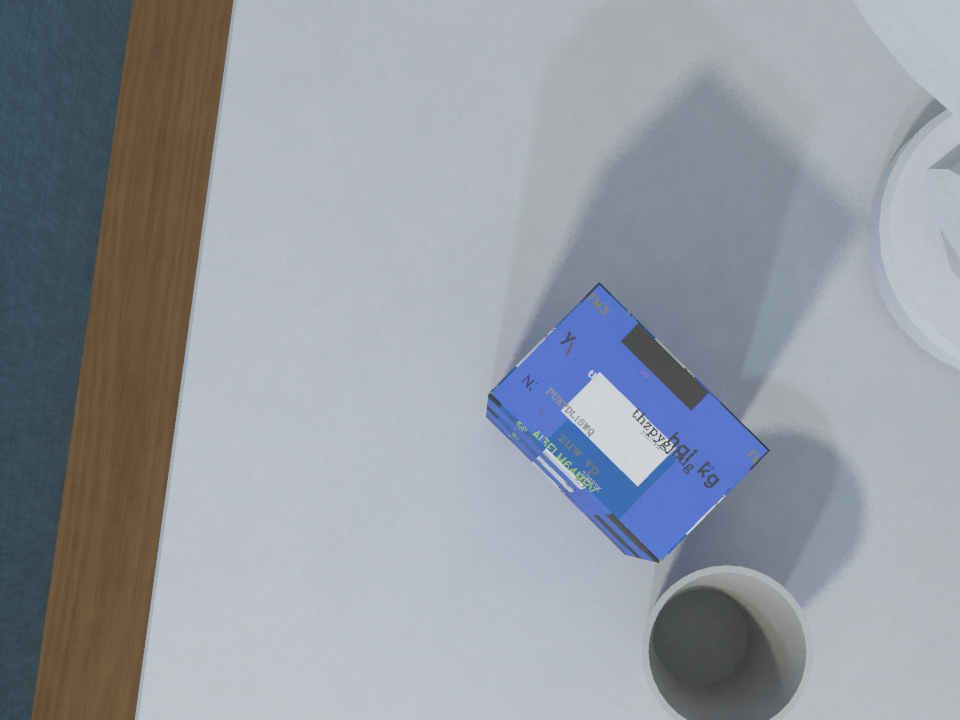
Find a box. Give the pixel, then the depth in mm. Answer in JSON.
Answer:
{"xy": [623, 428], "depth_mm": 809}

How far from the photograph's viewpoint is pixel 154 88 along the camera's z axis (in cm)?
172.8

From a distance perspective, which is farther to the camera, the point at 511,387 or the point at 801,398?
the point at 801,398

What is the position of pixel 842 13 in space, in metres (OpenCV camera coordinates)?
(0.179, -0.171, 1.010)

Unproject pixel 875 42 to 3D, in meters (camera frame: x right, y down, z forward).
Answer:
(0.195, -0.157, 1.009)

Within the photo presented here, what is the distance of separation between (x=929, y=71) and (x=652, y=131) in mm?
270

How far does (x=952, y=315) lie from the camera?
37.95 inches

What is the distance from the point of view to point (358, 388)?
3.266 ft

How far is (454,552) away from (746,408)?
158 millimetres

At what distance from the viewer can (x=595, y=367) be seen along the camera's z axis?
81.1cm

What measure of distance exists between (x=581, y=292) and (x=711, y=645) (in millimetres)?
182

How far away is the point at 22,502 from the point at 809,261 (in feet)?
2.517

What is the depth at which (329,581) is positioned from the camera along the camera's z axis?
98.8cm

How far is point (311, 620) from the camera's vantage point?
98.7cm

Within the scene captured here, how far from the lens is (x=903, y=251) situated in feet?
3.170

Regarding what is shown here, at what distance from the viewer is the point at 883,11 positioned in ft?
2.446

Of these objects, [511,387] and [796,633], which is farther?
[796,633]
